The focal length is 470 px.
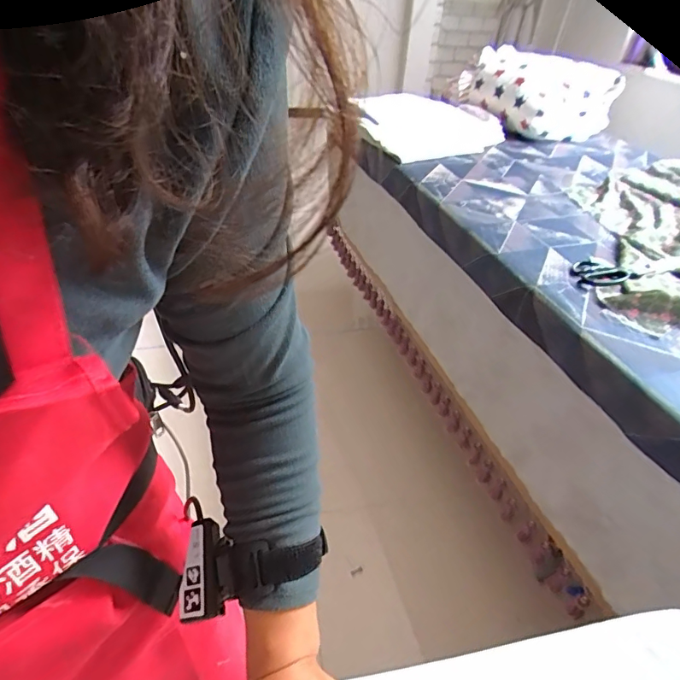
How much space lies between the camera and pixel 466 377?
3.816ft

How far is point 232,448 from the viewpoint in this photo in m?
0.35

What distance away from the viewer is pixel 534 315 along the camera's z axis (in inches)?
34.58

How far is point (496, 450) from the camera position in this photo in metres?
1.06

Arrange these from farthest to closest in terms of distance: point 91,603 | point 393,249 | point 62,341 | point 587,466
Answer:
point 393,249, point 587,466, point 91,603, point 62,341

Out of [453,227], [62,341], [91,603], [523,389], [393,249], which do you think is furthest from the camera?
[393,249]

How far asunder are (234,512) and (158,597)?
4.11 inches

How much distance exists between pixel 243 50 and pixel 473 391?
3.452ft

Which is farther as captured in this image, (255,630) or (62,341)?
(255,630)

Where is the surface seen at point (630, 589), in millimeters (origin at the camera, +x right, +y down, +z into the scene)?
(458, 393, 745)

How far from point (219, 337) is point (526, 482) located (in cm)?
87.0

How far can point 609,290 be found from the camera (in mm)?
885

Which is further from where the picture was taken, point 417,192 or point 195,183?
point 417,192

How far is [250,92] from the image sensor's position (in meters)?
0.17

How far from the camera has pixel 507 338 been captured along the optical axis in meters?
0.98

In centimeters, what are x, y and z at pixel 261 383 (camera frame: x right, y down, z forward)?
(-5.4, 3.0, 32.7)

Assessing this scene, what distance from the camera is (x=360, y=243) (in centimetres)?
168.9

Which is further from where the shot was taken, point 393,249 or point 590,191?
point 393,249

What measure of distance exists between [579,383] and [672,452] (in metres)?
0.17

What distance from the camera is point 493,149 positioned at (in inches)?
60.06

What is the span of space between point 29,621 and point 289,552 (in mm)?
164

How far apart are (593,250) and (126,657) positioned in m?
1.08

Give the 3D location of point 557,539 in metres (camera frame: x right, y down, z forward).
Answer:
(0.411, 0.377, 0.895)
